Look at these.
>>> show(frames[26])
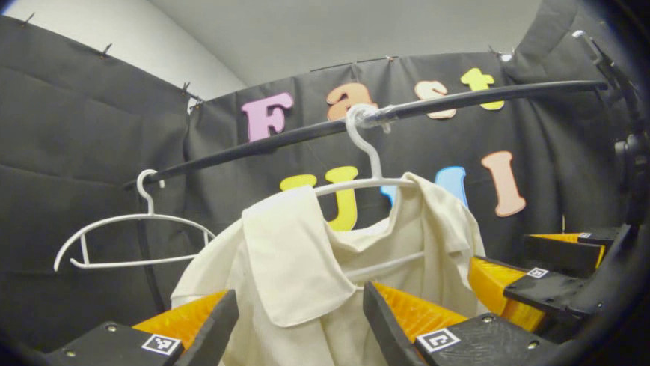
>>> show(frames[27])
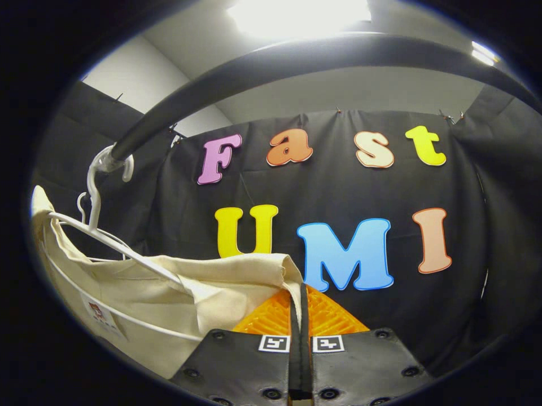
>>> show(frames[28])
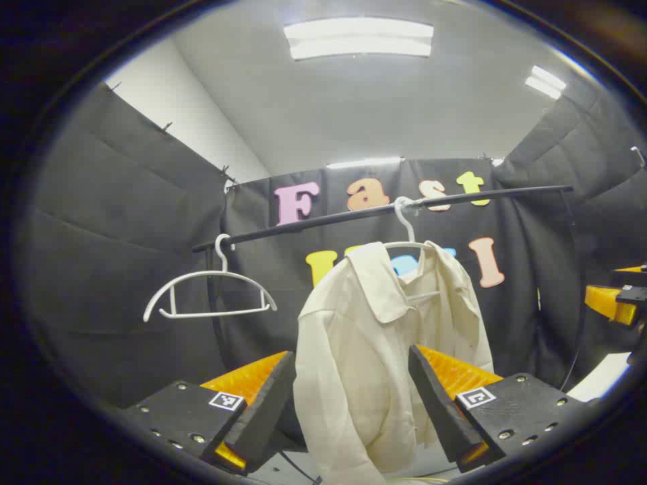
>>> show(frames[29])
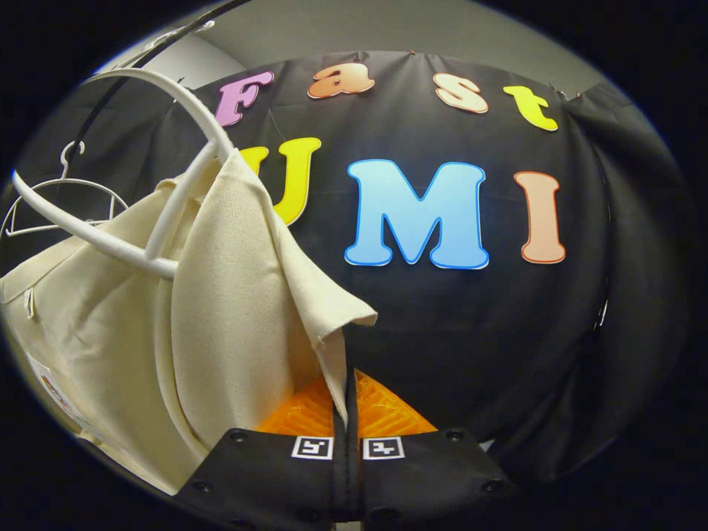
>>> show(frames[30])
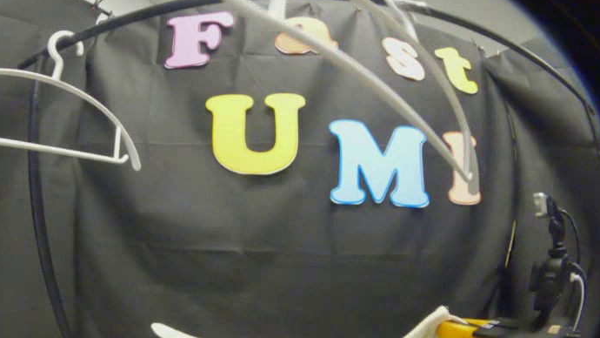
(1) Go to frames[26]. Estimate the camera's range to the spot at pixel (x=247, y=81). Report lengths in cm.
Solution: 253.7 centimetres.
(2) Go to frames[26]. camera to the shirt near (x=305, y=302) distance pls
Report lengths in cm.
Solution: 16.9 centimetres.
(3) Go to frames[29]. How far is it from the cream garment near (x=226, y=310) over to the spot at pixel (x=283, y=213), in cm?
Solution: 51.4 centimetres.
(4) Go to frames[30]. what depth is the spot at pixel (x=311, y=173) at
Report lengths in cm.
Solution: 57.9 centimetres.
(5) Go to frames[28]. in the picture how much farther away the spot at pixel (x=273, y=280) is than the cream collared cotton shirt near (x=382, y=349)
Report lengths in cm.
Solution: 82.7 centimetres.
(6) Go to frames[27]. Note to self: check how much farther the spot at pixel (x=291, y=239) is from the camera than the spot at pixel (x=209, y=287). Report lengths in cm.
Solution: 51.9 centimetres.
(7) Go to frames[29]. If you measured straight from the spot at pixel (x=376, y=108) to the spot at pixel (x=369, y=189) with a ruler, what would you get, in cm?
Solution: 31.6 centimetres.
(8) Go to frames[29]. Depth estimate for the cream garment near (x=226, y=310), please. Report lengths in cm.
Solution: 12.2 centimetres.
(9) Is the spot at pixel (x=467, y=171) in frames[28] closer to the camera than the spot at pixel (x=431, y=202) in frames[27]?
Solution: No.
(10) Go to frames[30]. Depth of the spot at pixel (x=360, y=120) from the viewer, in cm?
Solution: 60.8 centimetres.
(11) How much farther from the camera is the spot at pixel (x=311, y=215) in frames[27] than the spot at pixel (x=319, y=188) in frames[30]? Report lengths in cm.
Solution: 10.5 centimetres.
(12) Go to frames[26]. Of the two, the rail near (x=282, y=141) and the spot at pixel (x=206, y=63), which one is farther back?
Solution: The spot at pixel (x=206, y=63).
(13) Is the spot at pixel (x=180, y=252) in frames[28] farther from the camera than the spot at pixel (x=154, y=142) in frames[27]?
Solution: No.
